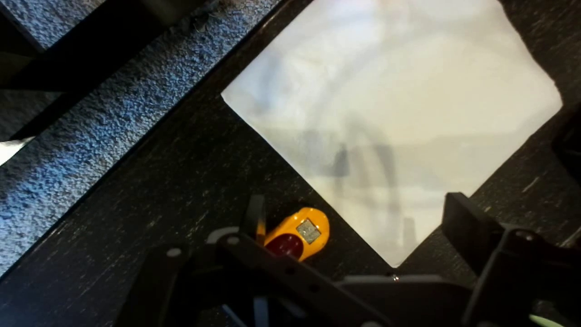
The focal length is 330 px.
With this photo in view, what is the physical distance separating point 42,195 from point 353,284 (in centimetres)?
64.1

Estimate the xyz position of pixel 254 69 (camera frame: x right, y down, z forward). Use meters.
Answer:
(-0.023, -0.058, 0.199)

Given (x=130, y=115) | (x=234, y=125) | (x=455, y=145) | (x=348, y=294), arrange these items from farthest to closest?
(x=130, y=115), (x=455, y=145), (x=234, y=125), (x=348, y=294)

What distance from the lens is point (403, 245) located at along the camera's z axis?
23.0 cm

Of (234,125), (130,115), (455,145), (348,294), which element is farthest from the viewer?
(130,115)

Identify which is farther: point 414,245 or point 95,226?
point 414,245

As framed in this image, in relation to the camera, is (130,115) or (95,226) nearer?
(95,226)

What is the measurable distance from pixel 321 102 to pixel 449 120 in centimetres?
8.7

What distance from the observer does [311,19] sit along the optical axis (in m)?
0.198

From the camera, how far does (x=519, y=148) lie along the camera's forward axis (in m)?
0.232

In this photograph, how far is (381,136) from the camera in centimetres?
21.6

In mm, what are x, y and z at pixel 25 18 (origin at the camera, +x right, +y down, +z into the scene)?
(-422, -233, 526)

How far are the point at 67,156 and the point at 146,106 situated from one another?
6.16 inches

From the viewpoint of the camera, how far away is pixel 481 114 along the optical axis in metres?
0.223

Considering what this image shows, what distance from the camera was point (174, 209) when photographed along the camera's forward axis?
0.210 meters

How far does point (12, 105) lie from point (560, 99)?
504 mm

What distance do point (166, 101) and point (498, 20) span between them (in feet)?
1.588

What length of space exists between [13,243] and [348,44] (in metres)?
0.666

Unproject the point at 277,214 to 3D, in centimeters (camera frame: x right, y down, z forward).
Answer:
(-1.0, 3.2, 21.8)

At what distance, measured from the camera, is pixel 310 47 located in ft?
0.659

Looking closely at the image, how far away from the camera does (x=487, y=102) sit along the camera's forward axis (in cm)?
22.2

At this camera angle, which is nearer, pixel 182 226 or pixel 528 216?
pixel 182 226

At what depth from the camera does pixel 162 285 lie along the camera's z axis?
93 millimetres
